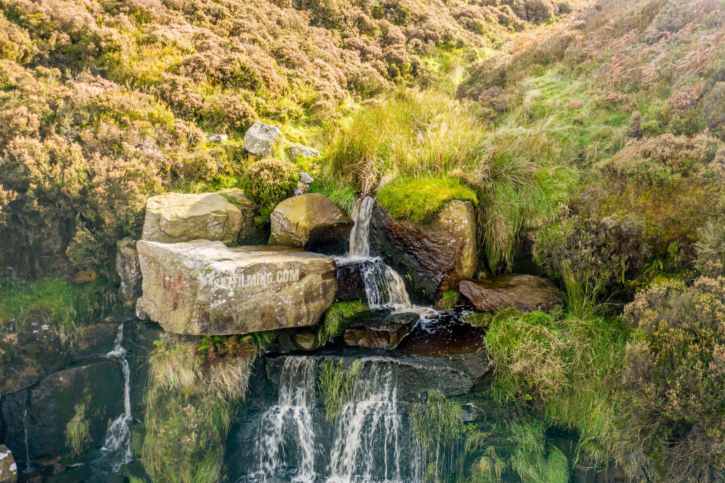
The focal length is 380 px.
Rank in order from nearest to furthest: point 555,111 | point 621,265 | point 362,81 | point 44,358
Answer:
1. point 621,265
2. point 44,358
3. point 555,111
4. point 362,81

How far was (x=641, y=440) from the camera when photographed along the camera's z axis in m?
3.63

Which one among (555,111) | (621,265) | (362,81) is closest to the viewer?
(621,265)

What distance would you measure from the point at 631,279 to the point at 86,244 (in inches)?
318

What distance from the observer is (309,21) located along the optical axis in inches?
540

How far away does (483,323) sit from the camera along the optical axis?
5.46 meters

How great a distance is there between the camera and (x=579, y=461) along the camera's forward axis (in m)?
4.36

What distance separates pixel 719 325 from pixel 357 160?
233 inches

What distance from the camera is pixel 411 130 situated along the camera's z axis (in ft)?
26.2

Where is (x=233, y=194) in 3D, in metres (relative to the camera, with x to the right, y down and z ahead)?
(-2.49, -0.91, 7.30)

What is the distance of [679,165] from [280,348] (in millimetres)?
6205

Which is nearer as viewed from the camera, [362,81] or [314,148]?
[314,148]

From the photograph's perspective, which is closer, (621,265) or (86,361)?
(621,265)

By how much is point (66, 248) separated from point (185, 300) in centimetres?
267

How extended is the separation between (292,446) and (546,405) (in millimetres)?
3327

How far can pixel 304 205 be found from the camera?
6914 mm

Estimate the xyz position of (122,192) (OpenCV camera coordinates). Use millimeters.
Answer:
(-3955, -816, 6246)

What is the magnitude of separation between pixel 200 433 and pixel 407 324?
3.24 metres

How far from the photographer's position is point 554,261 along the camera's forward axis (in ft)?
18.2

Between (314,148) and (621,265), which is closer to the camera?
(621,265)

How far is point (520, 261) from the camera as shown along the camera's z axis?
6.50 meters

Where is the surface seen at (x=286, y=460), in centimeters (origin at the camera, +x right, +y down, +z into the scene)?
(-105, 301, 521)

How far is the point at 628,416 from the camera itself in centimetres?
375
